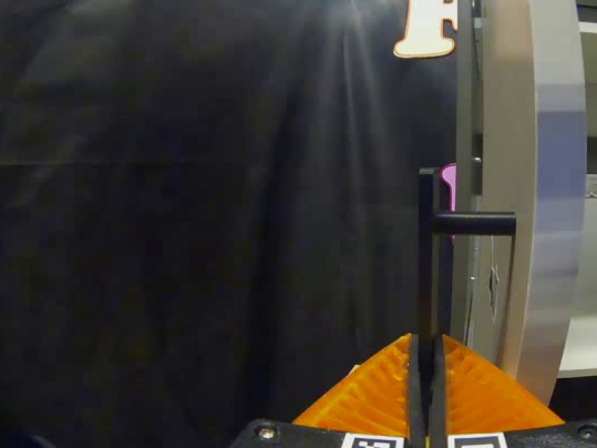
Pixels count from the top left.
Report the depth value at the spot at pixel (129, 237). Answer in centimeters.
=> 49.4
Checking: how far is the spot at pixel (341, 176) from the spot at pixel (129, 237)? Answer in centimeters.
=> 65.6
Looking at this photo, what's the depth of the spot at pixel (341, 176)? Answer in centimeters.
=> 99.5
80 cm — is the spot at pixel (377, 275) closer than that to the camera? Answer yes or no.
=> No
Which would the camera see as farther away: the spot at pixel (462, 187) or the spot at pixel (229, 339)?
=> spot at pixel (229, 339)
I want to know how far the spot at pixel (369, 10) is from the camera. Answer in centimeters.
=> 90.6
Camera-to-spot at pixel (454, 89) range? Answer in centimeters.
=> 82.2
